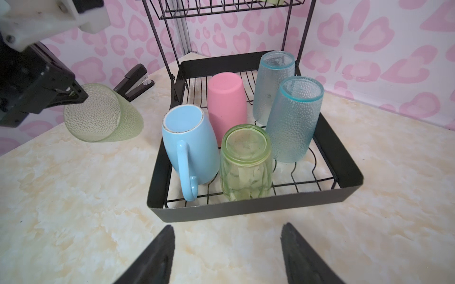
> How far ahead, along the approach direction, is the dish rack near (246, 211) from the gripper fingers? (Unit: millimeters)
100 millimeters forward.
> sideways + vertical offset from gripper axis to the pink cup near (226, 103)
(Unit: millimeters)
Go 4 millimeters right and 25 millimeters up.
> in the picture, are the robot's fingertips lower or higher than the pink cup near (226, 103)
In the picture, the robot's fingertips appear lower than the pink cup near (226, 103).
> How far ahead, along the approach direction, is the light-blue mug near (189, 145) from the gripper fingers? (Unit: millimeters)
122 millimeters forward.
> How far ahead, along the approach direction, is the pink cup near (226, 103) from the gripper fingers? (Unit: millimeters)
196 millimeters forward.
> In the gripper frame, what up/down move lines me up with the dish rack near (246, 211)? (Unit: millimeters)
It's 97 millimeters down in the gripper's frame.
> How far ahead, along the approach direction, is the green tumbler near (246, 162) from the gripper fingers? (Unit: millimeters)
91 millimeters forward.
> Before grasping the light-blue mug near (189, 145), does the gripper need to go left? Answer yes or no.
Yes
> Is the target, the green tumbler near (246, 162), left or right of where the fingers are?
Right for the green tumbler near (246, 162).
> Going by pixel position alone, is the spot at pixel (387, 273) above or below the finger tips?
In the picture, the spot at pixel (387, 273) is below the finger tips.
